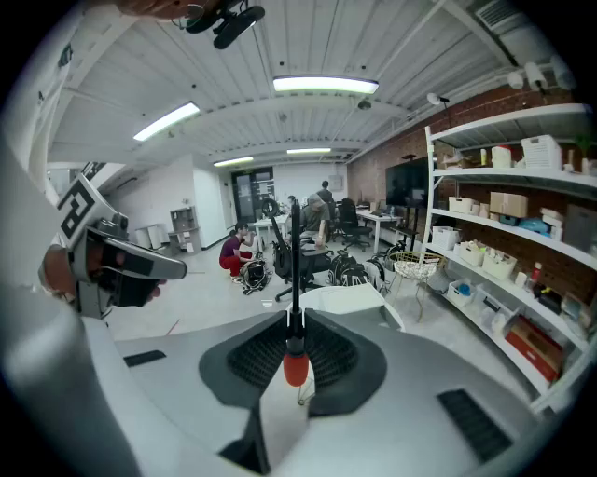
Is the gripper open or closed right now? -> It looks closed, with its tip against the thin black rod with the red end.
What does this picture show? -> A fisheye view of a workshop-like office with people near desks, a white shelving unit full of bins and boxes on the right, and a thin black rod with a red end in the foreground.
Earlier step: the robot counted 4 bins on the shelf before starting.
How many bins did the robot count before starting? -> 4 bins
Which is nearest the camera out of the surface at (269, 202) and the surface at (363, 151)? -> The surface at (269, 202).
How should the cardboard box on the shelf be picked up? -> Grip it gently on opposite sides so it isn't crushed, and keep it clear of the items beside it.
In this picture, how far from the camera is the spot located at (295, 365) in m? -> 0.10 m.
